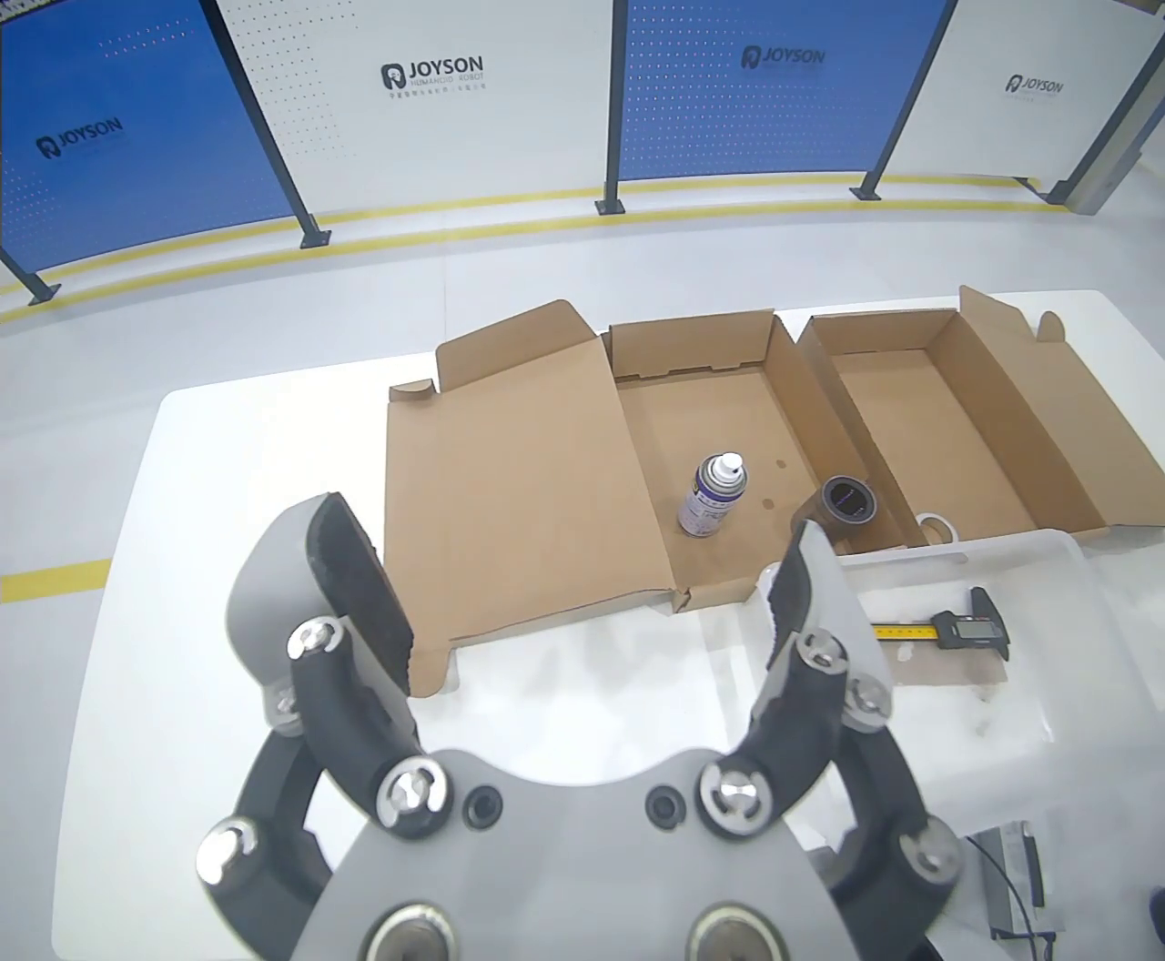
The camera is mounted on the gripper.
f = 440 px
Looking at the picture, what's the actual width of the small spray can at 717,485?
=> about 3.9 cm
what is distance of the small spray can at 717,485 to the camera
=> about 37.1 cm
